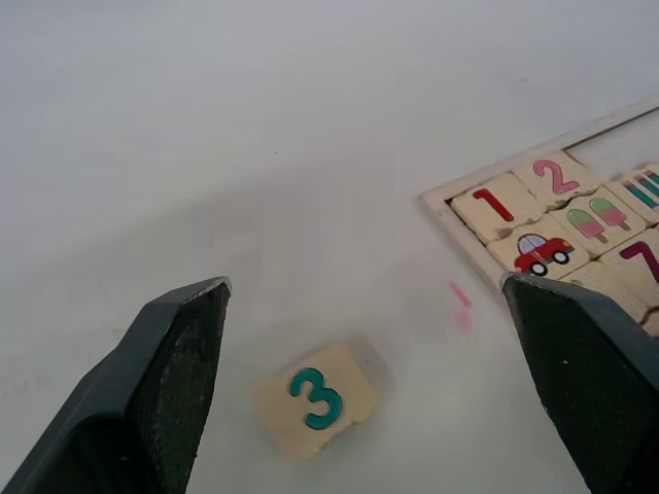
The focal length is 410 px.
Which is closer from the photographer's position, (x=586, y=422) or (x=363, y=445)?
(x=586, y=422)

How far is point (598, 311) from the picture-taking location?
71 millimetres

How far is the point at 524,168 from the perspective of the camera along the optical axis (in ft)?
0.64

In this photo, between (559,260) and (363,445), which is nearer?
(363,445)

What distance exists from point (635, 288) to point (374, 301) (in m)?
0.10

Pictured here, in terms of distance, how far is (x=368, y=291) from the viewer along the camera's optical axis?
165 mm

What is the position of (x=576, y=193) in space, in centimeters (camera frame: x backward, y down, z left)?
(-18.7, -2.4, -11.4)

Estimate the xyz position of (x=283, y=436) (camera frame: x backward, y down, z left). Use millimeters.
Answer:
(-133, 63, 15)

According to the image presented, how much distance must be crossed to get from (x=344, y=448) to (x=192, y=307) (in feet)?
0.27

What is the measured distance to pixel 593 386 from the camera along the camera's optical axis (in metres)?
0.07

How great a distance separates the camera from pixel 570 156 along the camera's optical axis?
20.4cm

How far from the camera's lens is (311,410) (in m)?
0.14

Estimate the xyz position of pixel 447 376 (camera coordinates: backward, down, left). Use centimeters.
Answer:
(-14.5, 4.7, -4.2)

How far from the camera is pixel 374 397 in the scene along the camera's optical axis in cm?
14.0

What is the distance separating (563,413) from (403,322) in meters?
0.08

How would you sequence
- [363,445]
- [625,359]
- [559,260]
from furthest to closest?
[559,260], [363,445], [625,359]

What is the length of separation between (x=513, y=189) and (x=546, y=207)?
0.02 metres

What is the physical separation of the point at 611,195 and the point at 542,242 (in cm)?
4.8

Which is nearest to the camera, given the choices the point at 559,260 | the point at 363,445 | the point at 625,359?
the point at 625,359

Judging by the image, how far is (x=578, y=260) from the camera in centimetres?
16.7

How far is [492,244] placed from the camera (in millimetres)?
172

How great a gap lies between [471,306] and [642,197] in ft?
0.34
